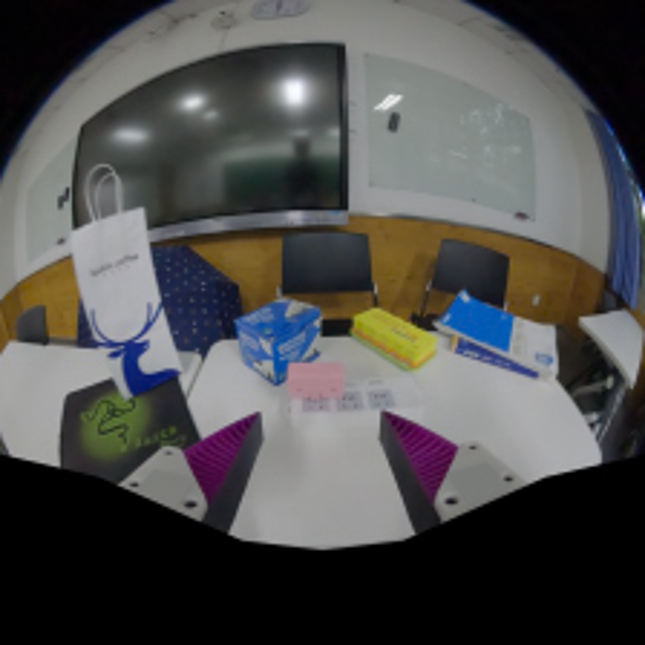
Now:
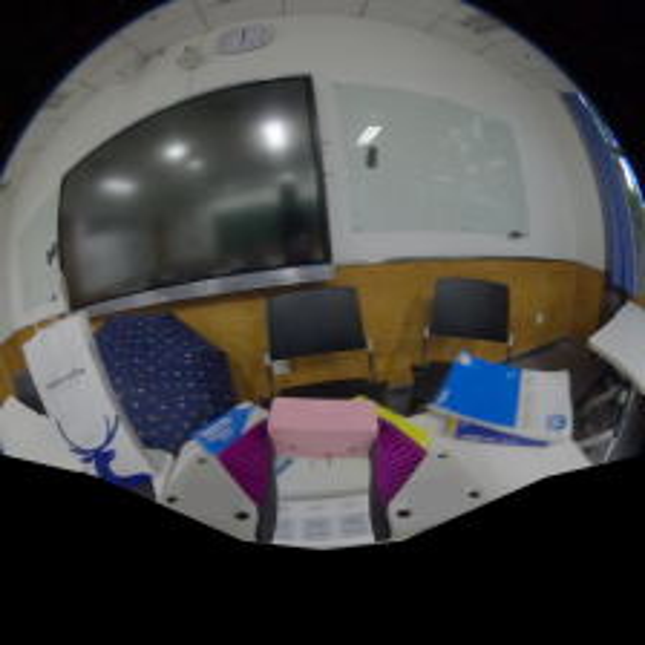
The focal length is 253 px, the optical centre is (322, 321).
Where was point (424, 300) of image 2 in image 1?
[429, 258]
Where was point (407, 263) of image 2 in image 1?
[416, 221]
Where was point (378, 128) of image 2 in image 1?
[399, 96]
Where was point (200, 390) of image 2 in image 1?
[213, 316]
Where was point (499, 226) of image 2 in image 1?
[507, 204]
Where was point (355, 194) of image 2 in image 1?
[375, 152]
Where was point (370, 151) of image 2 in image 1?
[392, 116]
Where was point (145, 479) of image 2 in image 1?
[172, 376]
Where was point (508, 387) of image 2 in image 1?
[502, 324]
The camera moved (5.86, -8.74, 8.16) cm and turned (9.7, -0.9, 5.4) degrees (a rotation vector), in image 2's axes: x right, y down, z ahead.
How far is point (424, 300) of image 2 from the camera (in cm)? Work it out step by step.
Same point in image 1: (429, 258)
Lens distortion: too large to triangulate
Depth by eye ≈ 144.3 cm
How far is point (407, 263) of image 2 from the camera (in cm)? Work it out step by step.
Same point in image 1: (416, 221)
Lens distortion: too large to triangulate
Depth by eye ≈ 135.1 cm
